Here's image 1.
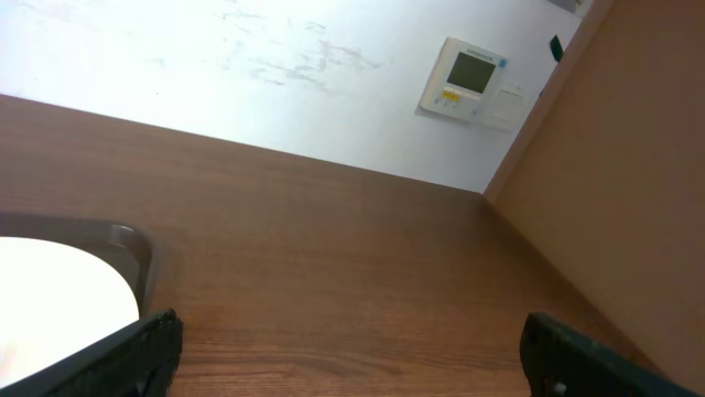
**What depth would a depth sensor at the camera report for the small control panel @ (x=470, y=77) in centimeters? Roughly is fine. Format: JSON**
{"answer_cm": 64}

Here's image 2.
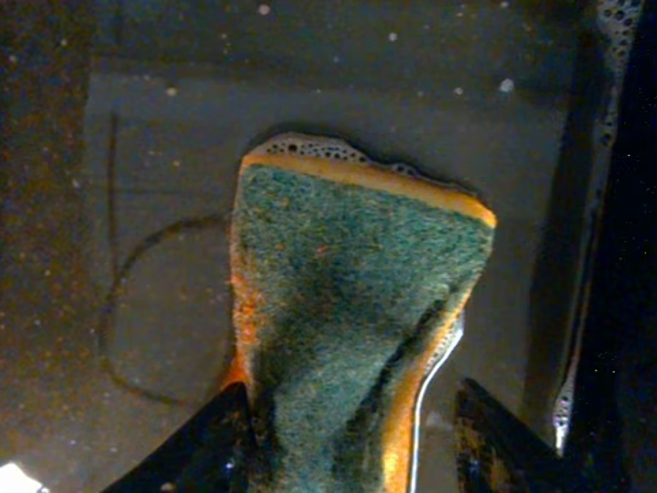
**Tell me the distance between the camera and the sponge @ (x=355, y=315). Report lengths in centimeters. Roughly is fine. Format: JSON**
{"answer_cm": 9}

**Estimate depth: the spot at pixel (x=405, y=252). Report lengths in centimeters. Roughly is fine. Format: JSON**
{"answer_cm": 9}

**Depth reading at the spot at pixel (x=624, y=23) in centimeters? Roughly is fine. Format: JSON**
{"answer_cm": 11}

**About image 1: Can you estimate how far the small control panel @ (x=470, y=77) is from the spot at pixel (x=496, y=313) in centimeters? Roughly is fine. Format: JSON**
{"answer_cm": 41}

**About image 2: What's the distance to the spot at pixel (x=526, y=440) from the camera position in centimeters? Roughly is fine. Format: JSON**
{"answer_cm": 7}

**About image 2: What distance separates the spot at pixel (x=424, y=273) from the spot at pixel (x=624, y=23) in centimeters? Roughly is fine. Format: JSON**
{"answer_cm": 9}

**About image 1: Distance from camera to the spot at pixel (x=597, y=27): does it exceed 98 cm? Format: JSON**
{"answer": false}

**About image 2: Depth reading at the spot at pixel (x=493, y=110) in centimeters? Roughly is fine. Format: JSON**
{"answer_cm": 12}

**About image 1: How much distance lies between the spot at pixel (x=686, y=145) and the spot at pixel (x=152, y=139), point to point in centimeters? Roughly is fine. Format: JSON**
{"answer_cm": 74}

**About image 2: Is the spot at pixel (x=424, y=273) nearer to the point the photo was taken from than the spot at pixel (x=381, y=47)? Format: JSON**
{"answer": true}

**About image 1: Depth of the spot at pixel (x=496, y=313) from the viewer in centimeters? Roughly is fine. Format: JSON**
{"answer_cm": 43}

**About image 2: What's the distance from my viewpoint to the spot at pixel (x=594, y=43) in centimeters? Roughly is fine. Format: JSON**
{"answer_cm": 11}

